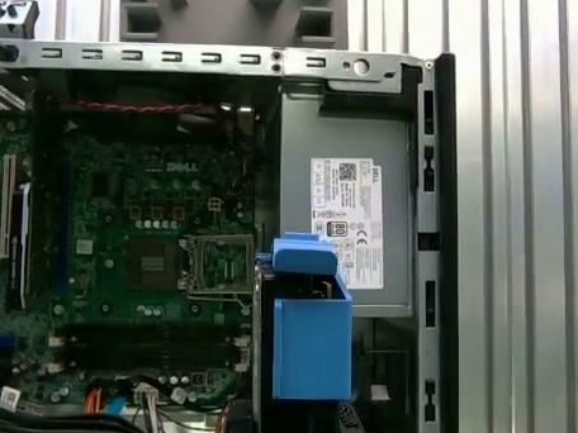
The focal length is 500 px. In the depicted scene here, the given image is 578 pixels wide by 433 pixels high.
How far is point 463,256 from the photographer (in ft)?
1.54

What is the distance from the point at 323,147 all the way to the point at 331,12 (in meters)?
0.18

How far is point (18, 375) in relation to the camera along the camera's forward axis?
0.40m

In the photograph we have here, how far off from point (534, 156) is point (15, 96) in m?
0.45

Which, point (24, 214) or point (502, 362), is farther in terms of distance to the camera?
point (502, 362)

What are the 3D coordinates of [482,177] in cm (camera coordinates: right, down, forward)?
(18.0, -3.6, 47.6)

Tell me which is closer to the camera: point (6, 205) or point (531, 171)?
point (6, 205)

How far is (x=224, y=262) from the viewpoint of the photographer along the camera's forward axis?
424 millimetres

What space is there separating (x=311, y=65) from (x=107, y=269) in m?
0.25

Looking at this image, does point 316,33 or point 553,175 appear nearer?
point 316,33

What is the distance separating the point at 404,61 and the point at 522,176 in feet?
0.81

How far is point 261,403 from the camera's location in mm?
133

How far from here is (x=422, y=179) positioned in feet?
0.97

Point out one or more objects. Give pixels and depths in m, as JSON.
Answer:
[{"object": "disk", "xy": [312, 322], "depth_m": 0.126}]

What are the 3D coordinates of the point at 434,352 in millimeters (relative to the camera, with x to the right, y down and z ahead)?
(83, 78, 289)

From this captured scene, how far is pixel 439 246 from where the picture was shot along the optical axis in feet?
0.97

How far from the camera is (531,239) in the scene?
0.48 metres

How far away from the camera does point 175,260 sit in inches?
16.53
